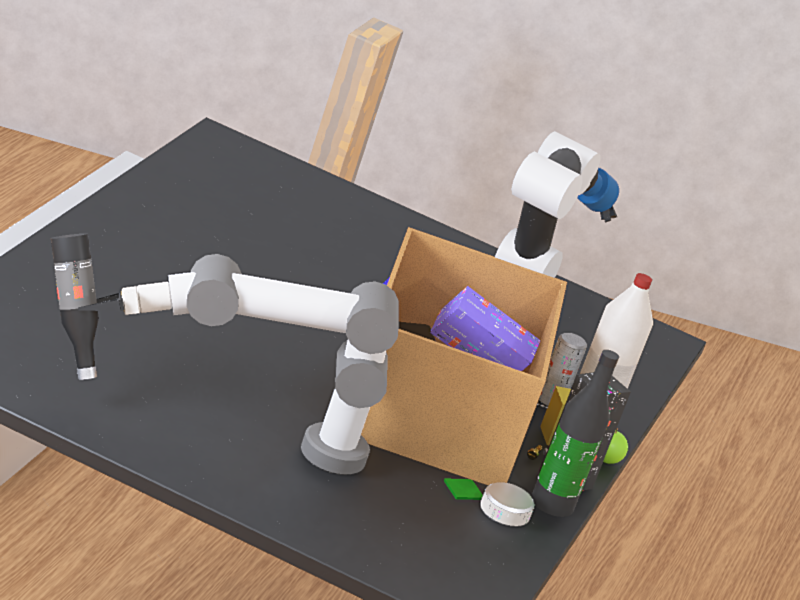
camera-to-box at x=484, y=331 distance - 4.47 m
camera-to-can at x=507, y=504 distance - 4.23 m
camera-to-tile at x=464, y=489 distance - 4.29 m
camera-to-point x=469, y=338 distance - 4.49 m
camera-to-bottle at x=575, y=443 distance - 4.25 m
